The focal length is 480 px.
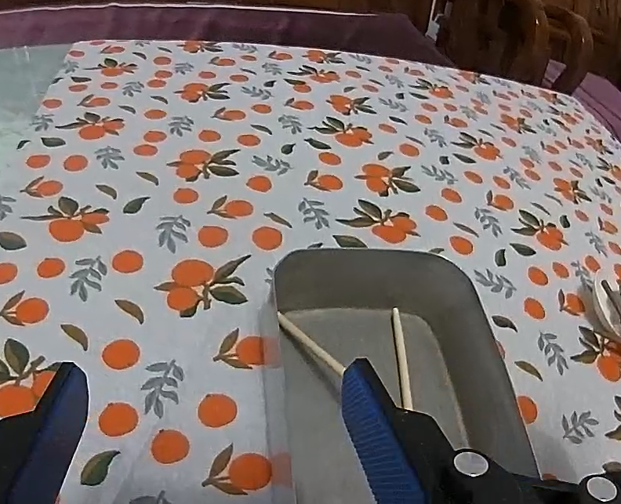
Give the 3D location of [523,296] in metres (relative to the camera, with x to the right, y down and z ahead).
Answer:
(0.173, 0.035, 0.361)

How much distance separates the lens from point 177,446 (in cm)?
22.7

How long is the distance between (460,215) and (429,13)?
1.042 m

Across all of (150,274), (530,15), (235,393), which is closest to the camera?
(235,393)

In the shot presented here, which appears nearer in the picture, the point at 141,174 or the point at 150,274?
the point at 150,274

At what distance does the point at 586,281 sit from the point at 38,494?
44.6 cm

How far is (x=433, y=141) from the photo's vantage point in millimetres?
510

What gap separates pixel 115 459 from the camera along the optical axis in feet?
0.701

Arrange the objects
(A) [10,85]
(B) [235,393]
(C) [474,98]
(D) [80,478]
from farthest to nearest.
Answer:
(C) [474,98]
(A) [10,85]
(B) [235,393]
(D) [80,478]

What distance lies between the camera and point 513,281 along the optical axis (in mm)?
373

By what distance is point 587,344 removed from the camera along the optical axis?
339 millimetres

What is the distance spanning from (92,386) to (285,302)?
125 millimetres

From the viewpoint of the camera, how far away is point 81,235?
0.314 metres

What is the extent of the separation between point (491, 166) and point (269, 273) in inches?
11.96

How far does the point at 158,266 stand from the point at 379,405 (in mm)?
240

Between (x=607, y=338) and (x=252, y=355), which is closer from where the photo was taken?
(x=252, y=355)

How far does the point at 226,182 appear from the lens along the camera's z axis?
0.388 meters

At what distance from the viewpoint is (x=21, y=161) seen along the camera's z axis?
14.28 inches

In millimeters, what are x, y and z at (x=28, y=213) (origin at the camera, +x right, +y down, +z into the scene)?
(-213, -30, 321)

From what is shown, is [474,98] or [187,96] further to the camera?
[474,98]

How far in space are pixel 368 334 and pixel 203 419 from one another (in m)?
0.116

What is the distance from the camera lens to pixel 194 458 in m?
0.226

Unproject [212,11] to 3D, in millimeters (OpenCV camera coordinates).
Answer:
(-214, -574, 1029)
